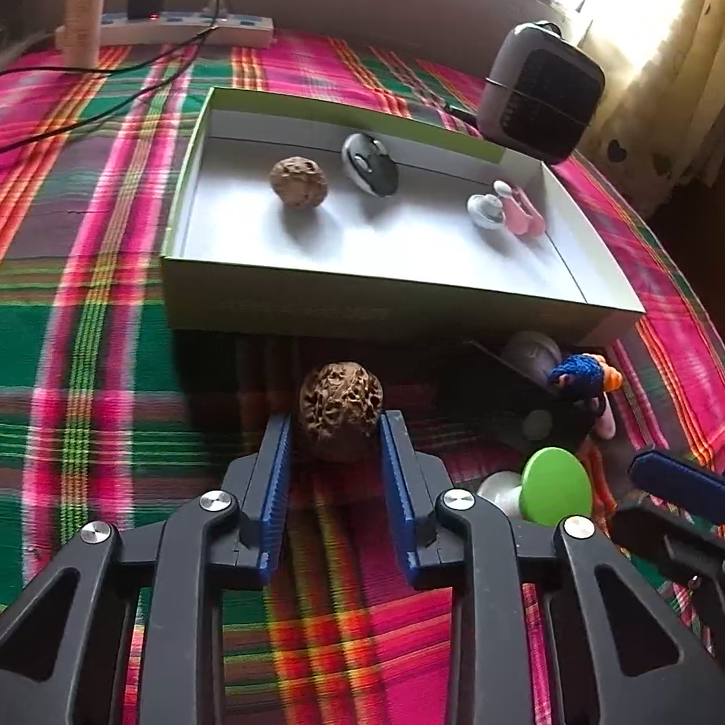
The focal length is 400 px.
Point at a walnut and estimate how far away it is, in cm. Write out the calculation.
Pixel: (340, 397)
Edge pixels: (340, 362), (340, 461)
Apparent span = 461 - 362 = 99 px
Real span ~ 3.0 cm
Distance = focal length * real span / apparent span = 400 * 3.0 / 99 = 12.1 cm
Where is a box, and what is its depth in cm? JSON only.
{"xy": [300, 286], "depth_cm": 12.7}
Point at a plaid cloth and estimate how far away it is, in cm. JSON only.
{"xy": [7, 388], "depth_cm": 10.6}
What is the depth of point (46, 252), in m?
0.143
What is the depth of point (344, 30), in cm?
49.4
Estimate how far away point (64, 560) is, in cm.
5.3
